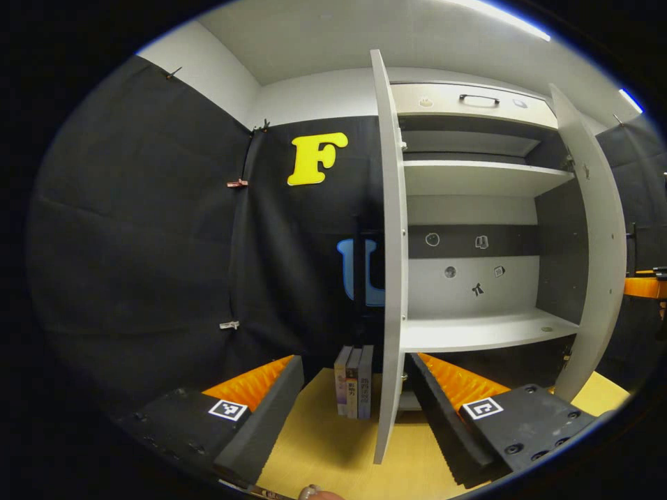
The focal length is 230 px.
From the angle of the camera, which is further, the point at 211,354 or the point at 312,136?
the point at 312,136

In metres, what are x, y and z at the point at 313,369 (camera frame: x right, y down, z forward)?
(-0.106, 0.624, 0.897)

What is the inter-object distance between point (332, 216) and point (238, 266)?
492 millimetres

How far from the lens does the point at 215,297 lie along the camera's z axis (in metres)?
0.843

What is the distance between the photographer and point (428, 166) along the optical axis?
452 millimetres

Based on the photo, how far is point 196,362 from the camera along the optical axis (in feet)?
2.187

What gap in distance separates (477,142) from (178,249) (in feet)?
3.642

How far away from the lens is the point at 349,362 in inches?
22.69

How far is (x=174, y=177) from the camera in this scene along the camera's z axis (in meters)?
0.635

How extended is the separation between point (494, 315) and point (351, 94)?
136.6cm

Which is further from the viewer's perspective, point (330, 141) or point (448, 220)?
point (330, 141)

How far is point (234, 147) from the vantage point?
923mm

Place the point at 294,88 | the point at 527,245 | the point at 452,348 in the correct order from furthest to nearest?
1. the point at 294,88
2. the point at 527,245
3. the point at 452,348

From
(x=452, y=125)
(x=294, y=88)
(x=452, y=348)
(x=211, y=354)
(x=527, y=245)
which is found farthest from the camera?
(x=294, y=88)

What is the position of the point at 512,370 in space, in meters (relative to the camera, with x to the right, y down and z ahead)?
(0.567, 0.451, 0.443)

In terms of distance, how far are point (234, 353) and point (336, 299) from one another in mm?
592

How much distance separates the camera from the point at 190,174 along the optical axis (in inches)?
27.87

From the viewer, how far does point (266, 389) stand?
97mm

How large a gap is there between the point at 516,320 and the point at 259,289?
1.000m

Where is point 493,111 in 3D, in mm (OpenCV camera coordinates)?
(402, -420, 357)

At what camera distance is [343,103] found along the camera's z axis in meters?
0.961

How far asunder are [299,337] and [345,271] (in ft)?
1.304

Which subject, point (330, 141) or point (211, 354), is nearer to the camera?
point (211, 354)
